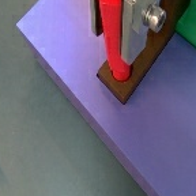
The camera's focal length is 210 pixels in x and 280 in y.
- How much distance separates the camera from point x=38, y=93?
- 25.8 cm
- How much distance separates the camera from the lavender board at x=195, y=138?
- 16.5 cm
- How much distance separates the camera from point x=187, y=146?
- 16.4 cm
- How much distance separates the camera from point x=12, y=143?
- 24.3 cm
